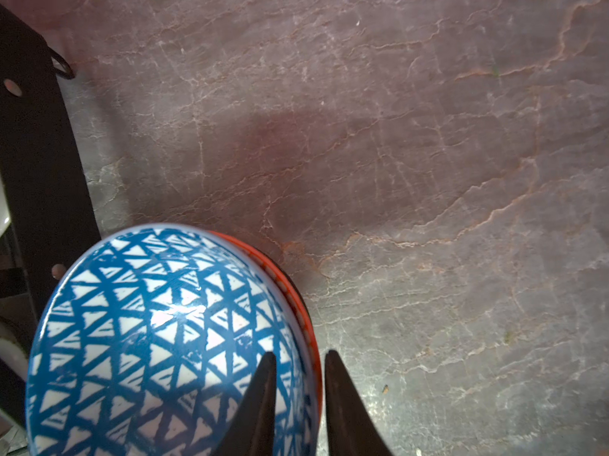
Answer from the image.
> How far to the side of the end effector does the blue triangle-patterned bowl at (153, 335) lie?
0.068 meters to the left
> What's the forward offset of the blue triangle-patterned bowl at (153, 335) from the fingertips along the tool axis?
~0.027 meters
